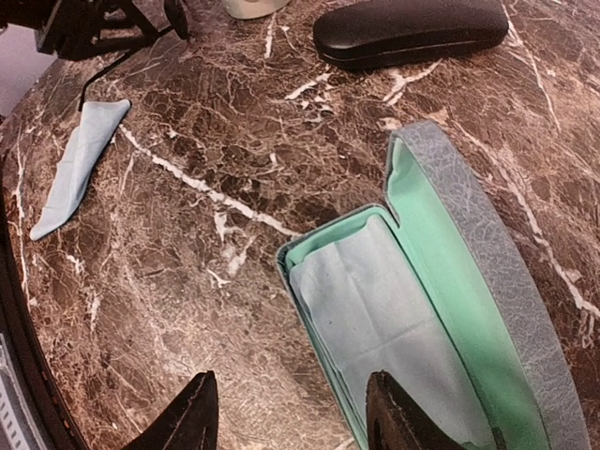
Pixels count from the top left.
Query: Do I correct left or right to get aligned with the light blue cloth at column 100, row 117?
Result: left
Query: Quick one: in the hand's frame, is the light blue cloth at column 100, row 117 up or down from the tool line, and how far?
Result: up: 0.069 meters
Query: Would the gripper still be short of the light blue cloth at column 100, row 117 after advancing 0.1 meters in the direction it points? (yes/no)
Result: yes
